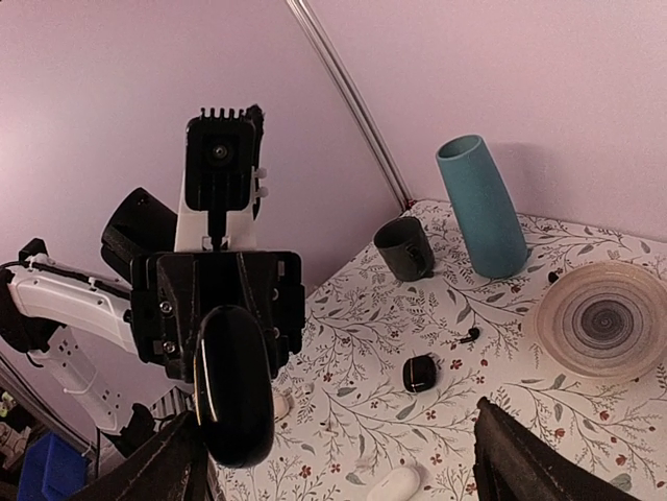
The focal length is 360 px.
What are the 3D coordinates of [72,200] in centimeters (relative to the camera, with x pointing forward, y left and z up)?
(55.2, 50.4, 9.1)

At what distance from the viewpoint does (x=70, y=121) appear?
518 millimetres

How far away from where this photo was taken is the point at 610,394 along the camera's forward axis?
0.29m

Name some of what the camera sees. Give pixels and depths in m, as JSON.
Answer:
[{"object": "case", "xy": [231, 384], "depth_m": 0.096}, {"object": "dark cup", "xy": [404, 247], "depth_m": 0.581}]

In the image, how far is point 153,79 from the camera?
58.2 cm

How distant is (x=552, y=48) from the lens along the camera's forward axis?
35.8 centimetres

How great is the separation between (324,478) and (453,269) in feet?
1.30

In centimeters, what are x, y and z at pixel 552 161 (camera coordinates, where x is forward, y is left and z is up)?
(48.3, -34.7, 13.8)

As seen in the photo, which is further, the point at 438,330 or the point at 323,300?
the point at 323,300

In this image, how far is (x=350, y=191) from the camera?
2.782 ft

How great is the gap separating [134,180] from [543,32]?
0.72m

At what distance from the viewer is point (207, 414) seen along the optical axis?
0.09 metres

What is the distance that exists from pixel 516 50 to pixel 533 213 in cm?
30.4

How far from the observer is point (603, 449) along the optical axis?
0.25 m

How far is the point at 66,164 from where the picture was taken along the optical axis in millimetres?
531

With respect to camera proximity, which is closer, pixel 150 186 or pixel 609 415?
pixel 609 415

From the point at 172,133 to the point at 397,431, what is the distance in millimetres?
645

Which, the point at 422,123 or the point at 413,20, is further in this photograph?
the point at 422,123
